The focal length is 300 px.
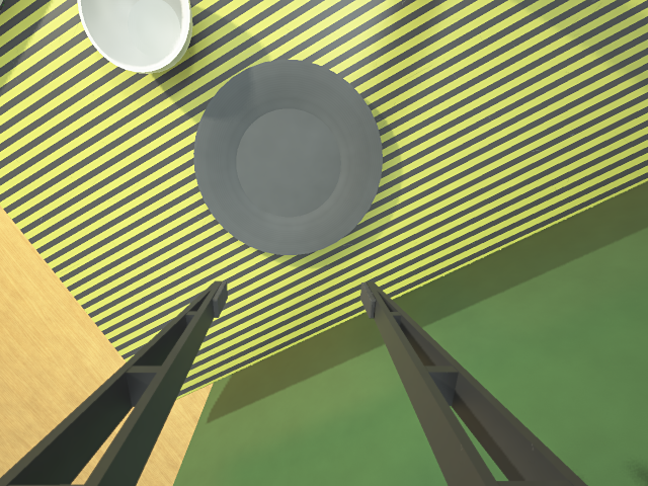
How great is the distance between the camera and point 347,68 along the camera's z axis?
342 mm

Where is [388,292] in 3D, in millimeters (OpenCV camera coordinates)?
(86, 68, 421)

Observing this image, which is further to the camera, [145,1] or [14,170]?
[14,170]

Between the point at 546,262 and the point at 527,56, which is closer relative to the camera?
the point at 527,56

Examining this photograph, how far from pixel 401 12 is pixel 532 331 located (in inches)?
15.83

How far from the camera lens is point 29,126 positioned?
327mm

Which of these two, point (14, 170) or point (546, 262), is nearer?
point (14, 170)

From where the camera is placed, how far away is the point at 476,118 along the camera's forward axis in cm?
36.9

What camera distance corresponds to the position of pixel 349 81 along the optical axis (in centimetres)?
34.6

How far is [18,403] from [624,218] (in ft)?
7.736

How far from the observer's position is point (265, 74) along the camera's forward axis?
324 mm

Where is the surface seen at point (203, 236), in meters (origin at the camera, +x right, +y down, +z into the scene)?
(-0.160, -0.008, 0.379)

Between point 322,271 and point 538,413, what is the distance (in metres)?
0.262

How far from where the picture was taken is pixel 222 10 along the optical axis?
0.315 metres

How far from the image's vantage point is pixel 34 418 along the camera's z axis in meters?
1.418

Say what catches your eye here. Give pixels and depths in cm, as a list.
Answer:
- plate (288, 157): 35.8 cm
- bowl (139, 31): 31.0 cm

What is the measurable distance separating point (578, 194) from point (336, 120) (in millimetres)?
320

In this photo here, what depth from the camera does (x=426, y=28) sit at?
0.338 m
